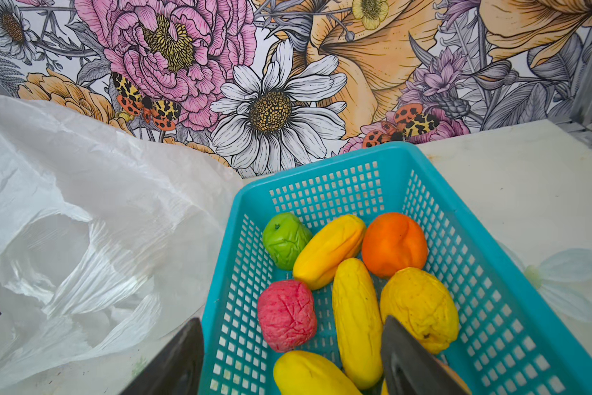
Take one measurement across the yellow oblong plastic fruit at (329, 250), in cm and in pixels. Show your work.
Real span ≈ 11.4 cm
Edges: (301, 280), (360, 219)
Apparent span = √((360 - 301)² + (280 - 219)²) = 85 px
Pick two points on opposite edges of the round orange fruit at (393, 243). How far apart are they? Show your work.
Real span ≈ 7.1 cm
Edges: (362, 252), (424, 235)
Apparent span = √((424 - 362)² + (252 - 235)²) = 64 px
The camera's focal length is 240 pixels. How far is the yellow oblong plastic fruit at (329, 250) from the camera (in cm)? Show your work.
Depth = focal length · real span / apparent span = 240 · 11.4 / 85 = 32.2 cm
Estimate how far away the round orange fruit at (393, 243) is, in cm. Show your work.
Depth = focal length · real span / apparent span = 240 · 7.1 / 64 = 26.6 cm
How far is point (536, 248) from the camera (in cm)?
28.2
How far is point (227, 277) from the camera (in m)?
0.266
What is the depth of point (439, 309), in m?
0.210
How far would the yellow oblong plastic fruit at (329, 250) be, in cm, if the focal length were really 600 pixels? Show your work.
Depth = focal length · real span / apparent span = 600 · 11.4 / 85 = 80.5 cm
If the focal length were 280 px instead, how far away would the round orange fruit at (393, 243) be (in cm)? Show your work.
Depth = focal length · real span / apparent span = 280 · 7.1 / 64 = 31.1 cm
